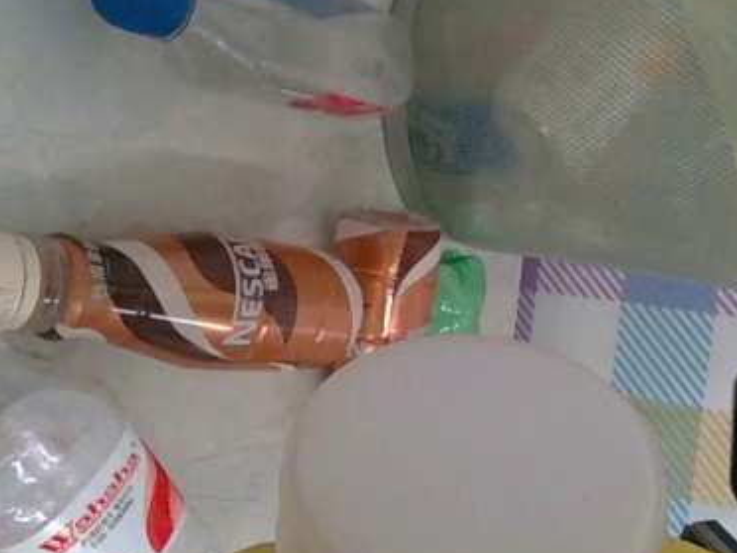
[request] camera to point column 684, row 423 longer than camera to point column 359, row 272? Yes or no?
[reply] Yes.
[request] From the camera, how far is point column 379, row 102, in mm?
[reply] 378 mm from the camera.
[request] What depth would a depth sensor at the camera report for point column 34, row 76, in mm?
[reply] Looks like 290 mm.
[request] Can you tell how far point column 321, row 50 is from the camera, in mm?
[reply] Estimated at 336 mm.
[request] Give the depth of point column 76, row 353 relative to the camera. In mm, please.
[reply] 317 mm, roughly.
